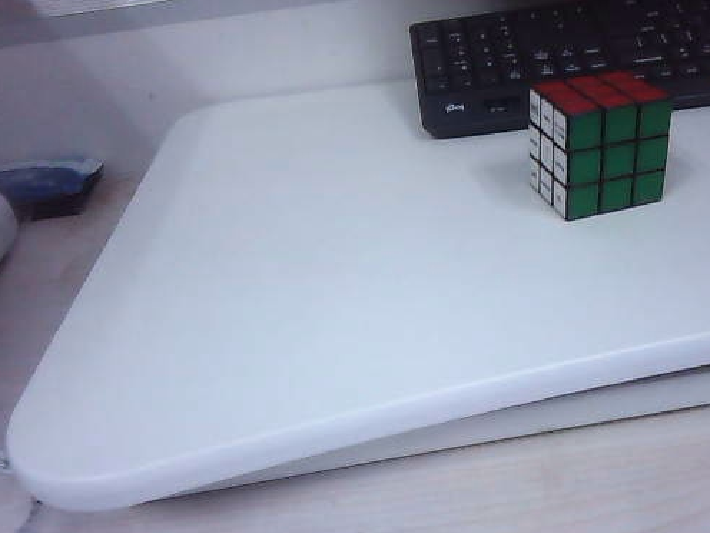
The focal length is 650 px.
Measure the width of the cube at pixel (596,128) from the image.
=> 2.9 in
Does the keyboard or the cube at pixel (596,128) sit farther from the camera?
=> the keyboard
